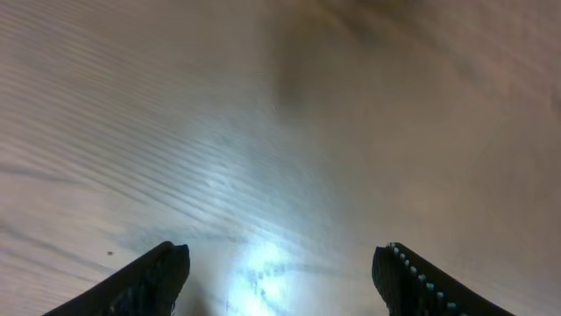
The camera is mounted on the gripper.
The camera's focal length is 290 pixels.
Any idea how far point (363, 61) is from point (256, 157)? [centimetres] Looks like 11 centimetres.
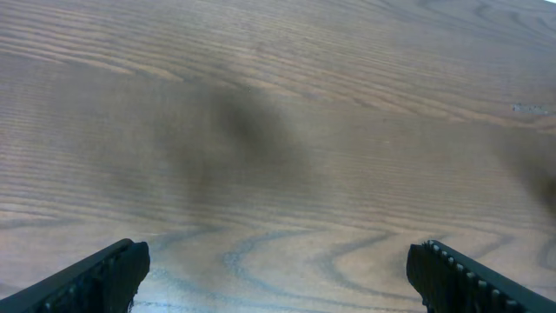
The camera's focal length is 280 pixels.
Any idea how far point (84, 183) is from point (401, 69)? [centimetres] Looks like 47 centimetres.
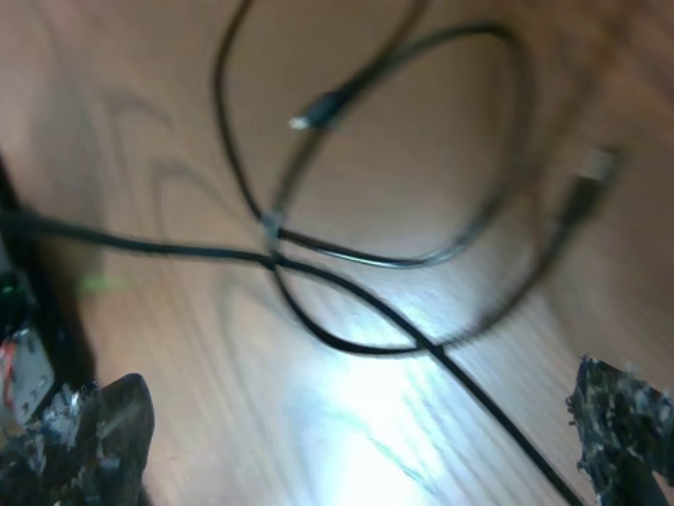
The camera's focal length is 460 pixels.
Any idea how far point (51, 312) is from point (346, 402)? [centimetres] Looks like 30 centimetres.
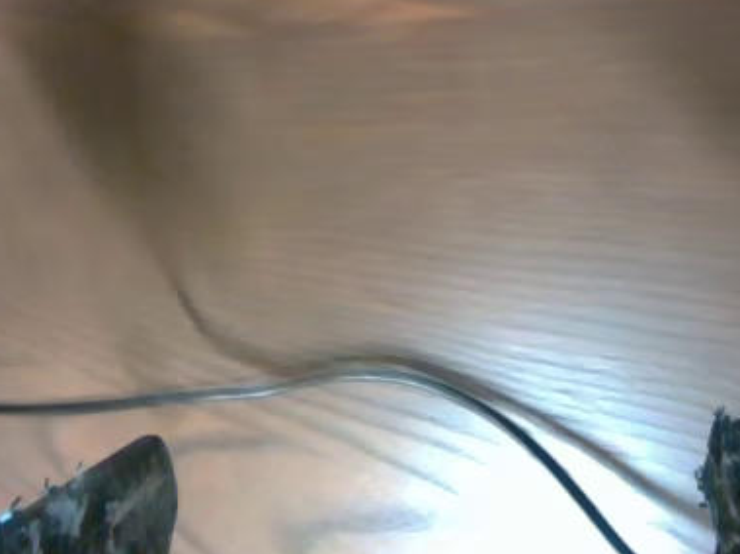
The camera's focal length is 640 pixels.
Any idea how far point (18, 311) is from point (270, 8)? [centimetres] Looks like 25 centimetres.
